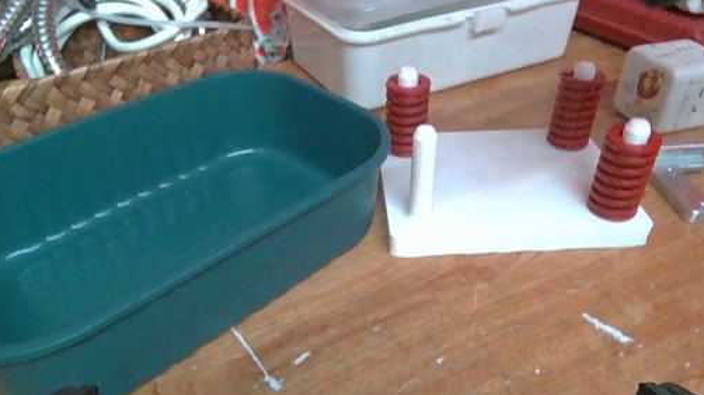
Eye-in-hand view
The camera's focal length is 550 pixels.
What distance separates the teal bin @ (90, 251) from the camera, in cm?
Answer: 32.9 cm
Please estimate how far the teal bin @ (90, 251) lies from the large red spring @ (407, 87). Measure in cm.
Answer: 22.3 cm
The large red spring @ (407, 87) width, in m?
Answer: 0.027 m
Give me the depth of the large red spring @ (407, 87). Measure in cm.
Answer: 35.9 cm
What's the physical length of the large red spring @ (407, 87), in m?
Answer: 0.060 m
